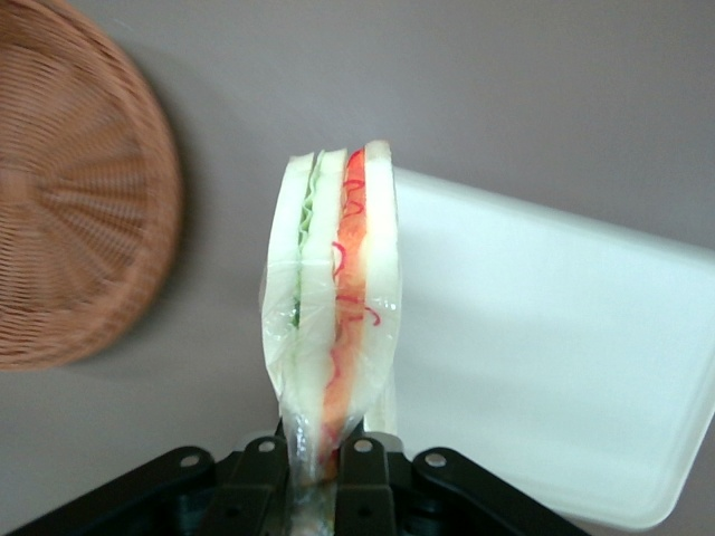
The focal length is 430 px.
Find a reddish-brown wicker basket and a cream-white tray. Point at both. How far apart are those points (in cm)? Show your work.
Reddish-brown wicker basket: pixel (70, 212), depth ≈ 36.3 cm
Cream-white tray: pixel (537, 346), depth ≈ 38.9 cm
Difference in the image plane ≈ 42.0 cm
Depth difference = 38.9 − 36.3 = 2.6 cm
Straight-line distance = √(difference in the image plane² + depth difference²) = √(42.0² + 2.6²) = 42.1 cm
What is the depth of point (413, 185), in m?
0.368
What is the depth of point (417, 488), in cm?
10.6
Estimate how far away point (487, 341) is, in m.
0.389
